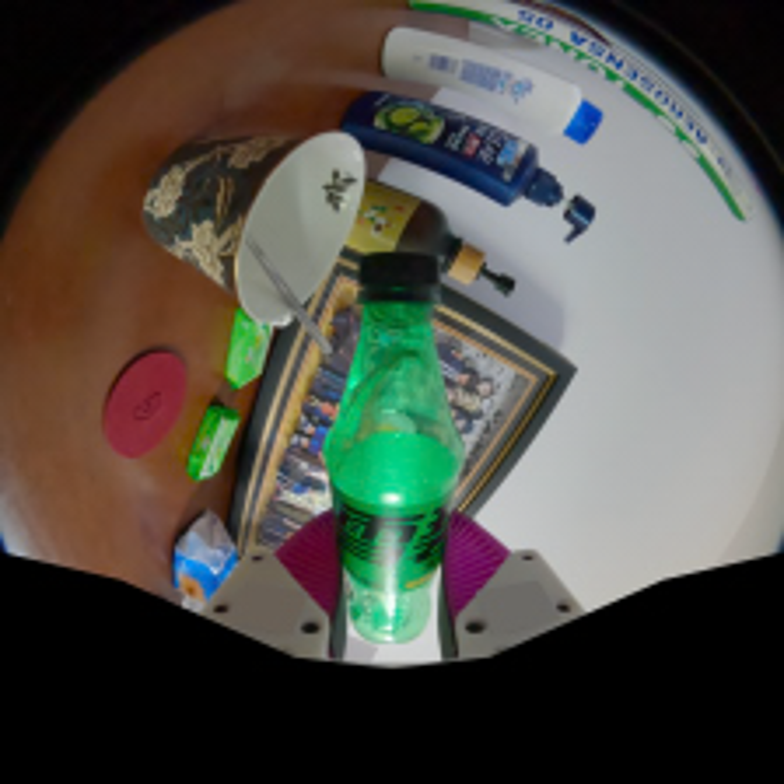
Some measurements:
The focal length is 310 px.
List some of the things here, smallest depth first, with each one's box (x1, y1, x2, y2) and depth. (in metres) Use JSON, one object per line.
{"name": "black floral cup", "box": [144, 133, 364, 326], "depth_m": 0.137}
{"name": "metal spoon", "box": [245, 238, 332, 357], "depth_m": 0.142}
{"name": "red round coaster", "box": [105, 350, 186, 458], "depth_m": 0.169}
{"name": "brown pump bottle", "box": [346, 182, 514, 294], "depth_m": 0.222}
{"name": "green wrapped candy", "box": [224, 308, 273, 388], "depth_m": 0.259}
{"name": "green wrapped candy", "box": [189, 406, 242, 480], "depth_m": 0.268}
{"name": "blue and white packet", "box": [172, 511, 238, 612], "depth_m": 0.288}
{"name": "framed photo", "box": [228, 259, 578, 553], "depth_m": 0.376}

